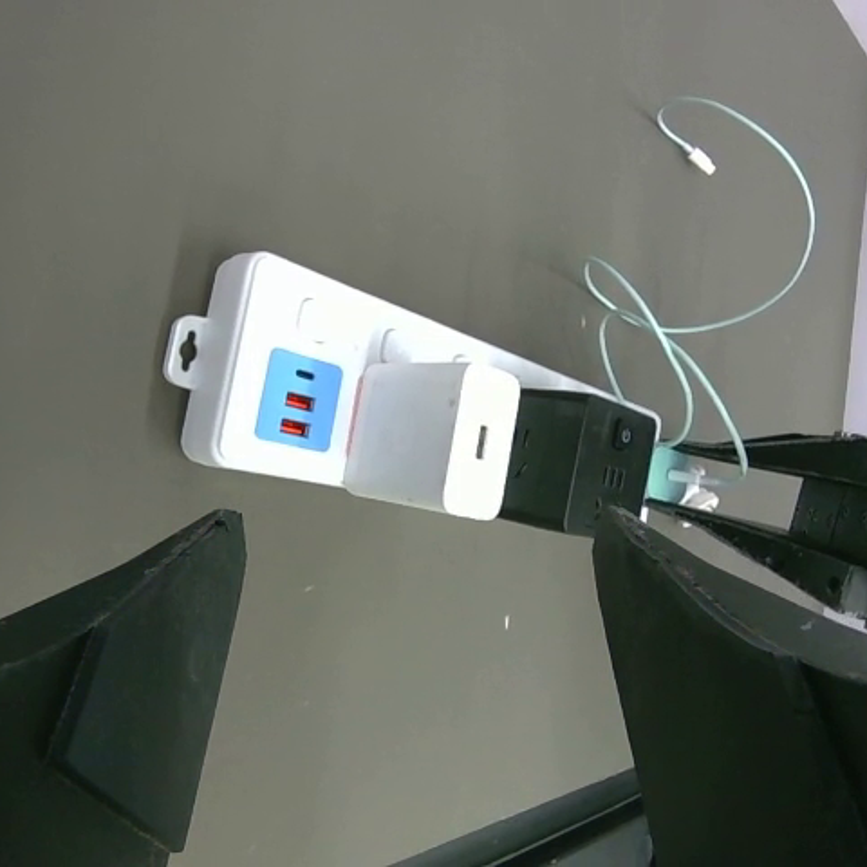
(1) How far should the end effector advance along its axis to be level with the white charger at (x=430, y=438) in cm?
Solution: approx. 7.8 centimetres
(2) Relative to the gripper, how far over to the left or right is the white charger at (x=430, y=438) in cm?
Solution: right 0.5 centimetres
